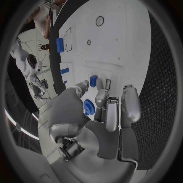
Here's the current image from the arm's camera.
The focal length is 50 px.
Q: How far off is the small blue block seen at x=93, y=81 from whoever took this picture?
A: about 127 millimeters
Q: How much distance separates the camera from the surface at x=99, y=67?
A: about 128 millimeters
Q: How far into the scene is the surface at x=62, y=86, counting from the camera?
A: about 456 millimeters
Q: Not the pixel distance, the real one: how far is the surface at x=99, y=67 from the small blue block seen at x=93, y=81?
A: about 34 millimeters
